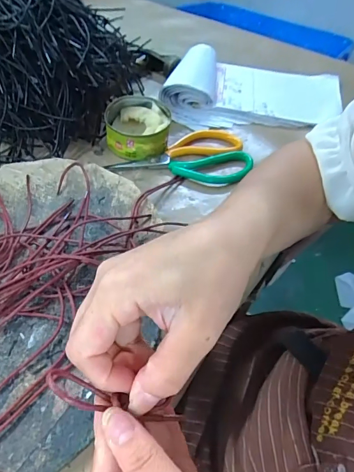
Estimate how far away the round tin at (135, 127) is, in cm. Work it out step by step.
Opposite edges: (104, 120), (171, 120)
True size ~ 8.7 cm
Size in pixels = 171 - 104 = 67 px
Focal length ~ 380 px
Distance = focal length * true size / size in pixels = 380 * 8.7 / 67 = 49.3 cm
